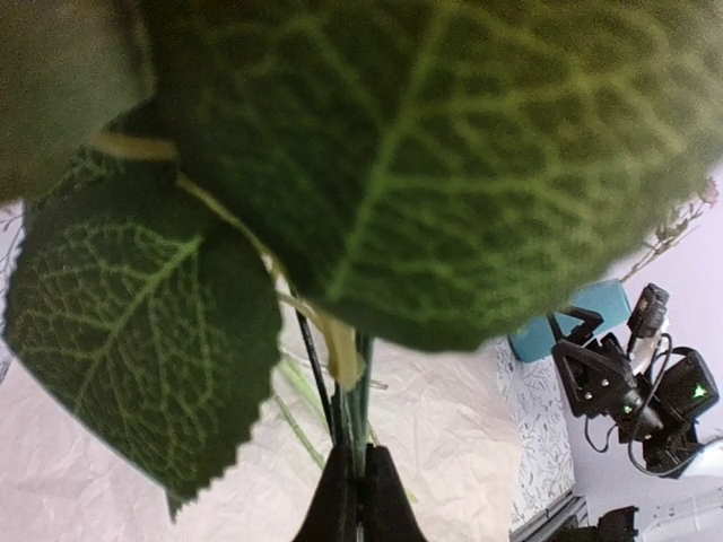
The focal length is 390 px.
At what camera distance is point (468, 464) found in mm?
382

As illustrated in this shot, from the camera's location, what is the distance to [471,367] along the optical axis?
1.592ft

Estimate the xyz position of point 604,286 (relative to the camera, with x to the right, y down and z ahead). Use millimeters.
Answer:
(393, 32, 528)

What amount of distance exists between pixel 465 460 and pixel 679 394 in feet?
0.82

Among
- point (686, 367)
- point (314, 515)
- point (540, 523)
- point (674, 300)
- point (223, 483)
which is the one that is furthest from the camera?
point (674, 300)

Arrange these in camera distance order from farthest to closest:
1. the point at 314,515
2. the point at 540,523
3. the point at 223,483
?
the point at 540,523, the point at 223,483, the point at 314,515

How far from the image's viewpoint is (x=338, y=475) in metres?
0.07

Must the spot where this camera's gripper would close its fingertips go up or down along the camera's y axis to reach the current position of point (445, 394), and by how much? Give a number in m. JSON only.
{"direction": "down", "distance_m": 0.093}

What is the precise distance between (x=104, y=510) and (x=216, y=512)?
0.235 feet

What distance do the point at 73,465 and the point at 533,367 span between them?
72.5 cm

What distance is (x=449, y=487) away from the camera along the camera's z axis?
353mm

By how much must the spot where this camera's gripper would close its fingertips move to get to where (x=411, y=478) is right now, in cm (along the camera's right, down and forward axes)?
(5.1, 15.3, 23.7)

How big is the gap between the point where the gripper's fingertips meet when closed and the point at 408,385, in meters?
0.29

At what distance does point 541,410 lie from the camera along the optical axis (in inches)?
24.77

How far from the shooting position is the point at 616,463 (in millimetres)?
631

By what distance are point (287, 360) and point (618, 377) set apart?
0.29 metres

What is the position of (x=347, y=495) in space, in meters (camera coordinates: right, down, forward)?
(-0.002, 0.047, 0.069)

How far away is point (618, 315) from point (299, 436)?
1.669 feet

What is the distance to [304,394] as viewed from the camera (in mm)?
287

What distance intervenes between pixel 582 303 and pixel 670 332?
1.118 ft

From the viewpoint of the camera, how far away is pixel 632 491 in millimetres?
588

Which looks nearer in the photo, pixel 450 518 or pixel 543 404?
pixel 450 518

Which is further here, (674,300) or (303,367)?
(674,300)

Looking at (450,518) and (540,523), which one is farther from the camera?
(540,523)

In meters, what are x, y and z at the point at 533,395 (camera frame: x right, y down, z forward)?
(0.321, 0.238, 0.628)

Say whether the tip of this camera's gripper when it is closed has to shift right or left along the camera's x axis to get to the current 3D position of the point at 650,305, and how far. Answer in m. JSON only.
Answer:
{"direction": "right", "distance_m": 0.292}

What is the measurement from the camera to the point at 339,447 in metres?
0.09
